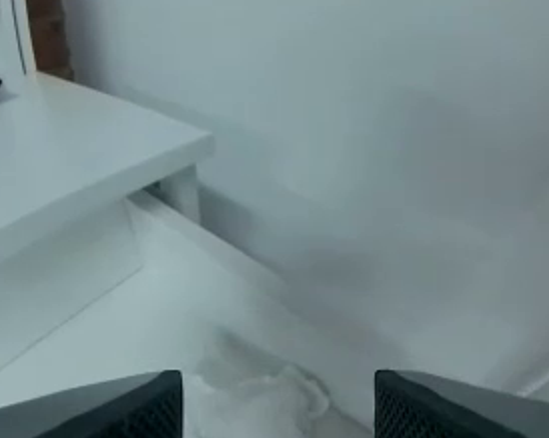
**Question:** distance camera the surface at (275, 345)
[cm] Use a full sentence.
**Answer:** From where the picture was taken, the surface at (275, 345) is about 17.6cm away.

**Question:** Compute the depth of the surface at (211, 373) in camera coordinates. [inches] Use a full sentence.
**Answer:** Looking through the camera, the surface at (211, 373) is about 7.3in away.

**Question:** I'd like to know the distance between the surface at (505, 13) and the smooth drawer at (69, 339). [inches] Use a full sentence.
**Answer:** The actual distance between the surface at (505, 13) and the smooth drawer at (69, 339) is close to 16.7in.

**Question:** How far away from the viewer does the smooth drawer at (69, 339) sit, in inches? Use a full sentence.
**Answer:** The smooth drawer at (69, 339) is at a depth of 7.3in.

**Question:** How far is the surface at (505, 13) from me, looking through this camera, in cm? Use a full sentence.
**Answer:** Along the camera's viewing axis, the surface at (505, 13) is 18.4cm out.

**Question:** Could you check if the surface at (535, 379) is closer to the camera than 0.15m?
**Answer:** no

